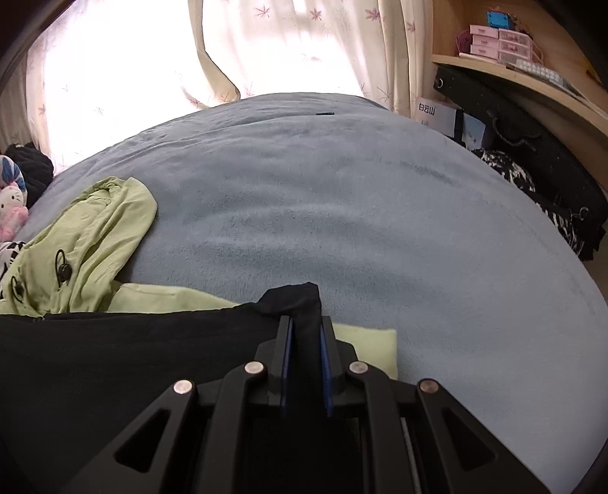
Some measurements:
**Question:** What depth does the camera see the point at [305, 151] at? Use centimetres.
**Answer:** Around 31 centimetres

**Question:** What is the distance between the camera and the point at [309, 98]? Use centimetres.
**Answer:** Around 60 centimetres

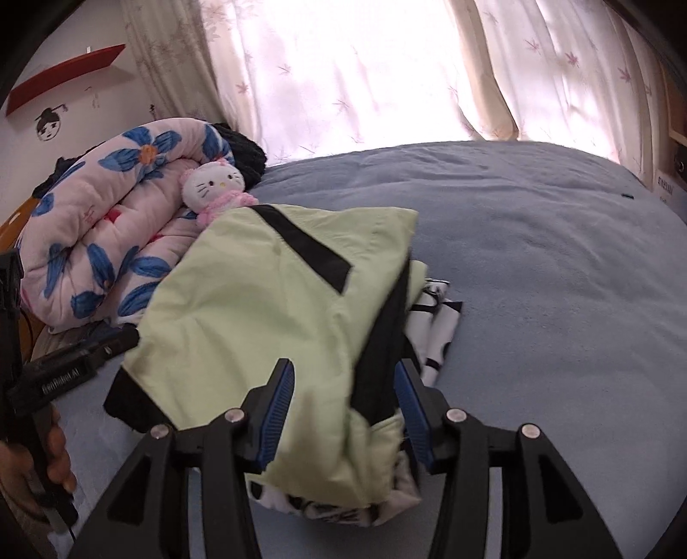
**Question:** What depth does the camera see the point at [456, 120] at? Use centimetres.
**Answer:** Around 70 centimetres

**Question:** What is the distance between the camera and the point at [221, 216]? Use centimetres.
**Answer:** Around 33 centimetres

